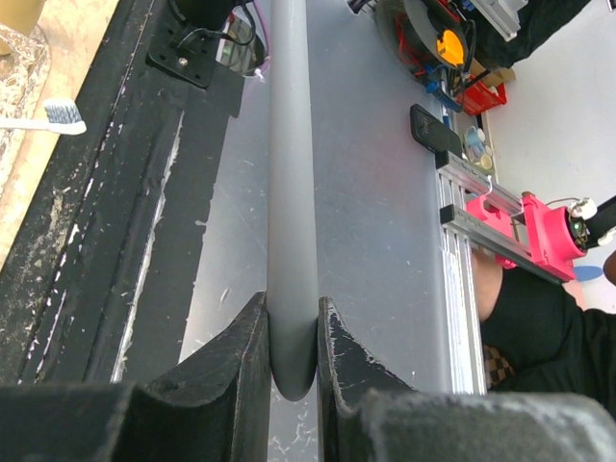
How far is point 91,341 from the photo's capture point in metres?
0.327

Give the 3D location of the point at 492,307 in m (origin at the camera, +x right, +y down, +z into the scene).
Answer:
(0.375, 0.156, 0.832)

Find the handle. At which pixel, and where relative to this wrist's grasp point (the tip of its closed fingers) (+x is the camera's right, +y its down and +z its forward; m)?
(293,184), offset (-0.001, -0.039, -0.028)

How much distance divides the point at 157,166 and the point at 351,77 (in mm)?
383

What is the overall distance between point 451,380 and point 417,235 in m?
0.218

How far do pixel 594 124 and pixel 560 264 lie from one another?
1.974m

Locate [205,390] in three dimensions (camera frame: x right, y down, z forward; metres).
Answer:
(-0.016, 0.025, 0.066)

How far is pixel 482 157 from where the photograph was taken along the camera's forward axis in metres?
2.636

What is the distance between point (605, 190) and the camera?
2181 millimetres

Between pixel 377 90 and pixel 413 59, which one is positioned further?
pixel 413 59

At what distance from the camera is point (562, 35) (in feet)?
8.582

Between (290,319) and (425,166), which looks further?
(425,166)

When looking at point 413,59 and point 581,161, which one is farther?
point 581,161

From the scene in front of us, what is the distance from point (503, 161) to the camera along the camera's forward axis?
2703mm

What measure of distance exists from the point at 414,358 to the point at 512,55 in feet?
4.090

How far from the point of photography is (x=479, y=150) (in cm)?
259.8

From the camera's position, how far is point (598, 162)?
2246 millimetres

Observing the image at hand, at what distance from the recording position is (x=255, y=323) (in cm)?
10.9
